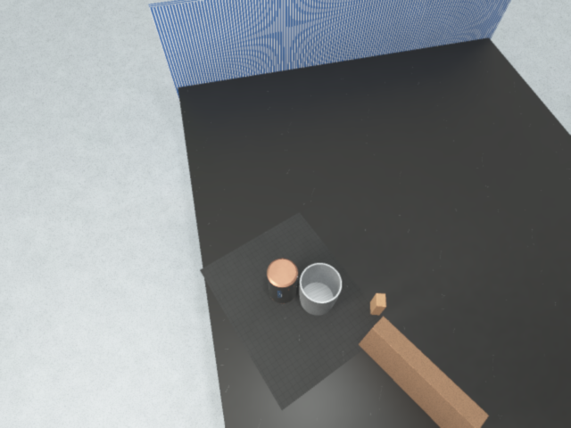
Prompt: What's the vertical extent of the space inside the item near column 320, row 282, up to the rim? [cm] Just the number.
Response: 10.4

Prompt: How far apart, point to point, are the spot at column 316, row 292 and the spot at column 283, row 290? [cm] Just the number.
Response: 12.4

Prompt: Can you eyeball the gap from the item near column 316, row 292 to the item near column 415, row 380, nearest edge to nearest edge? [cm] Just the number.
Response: 9.3

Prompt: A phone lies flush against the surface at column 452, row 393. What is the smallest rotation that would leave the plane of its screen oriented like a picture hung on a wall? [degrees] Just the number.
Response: 90

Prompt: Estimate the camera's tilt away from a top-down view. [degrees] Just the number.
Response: 30

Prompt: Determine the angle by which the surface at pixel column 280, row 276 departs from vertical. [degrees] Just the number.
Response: 90

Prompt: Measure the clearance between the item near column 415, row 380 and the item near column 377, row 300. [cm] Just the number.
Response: 4.6

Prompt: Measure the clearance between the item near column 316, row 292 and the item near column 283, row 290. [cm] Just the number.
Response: 0.7

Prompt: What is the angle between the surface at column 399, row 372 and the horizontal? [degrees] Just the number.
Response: 90

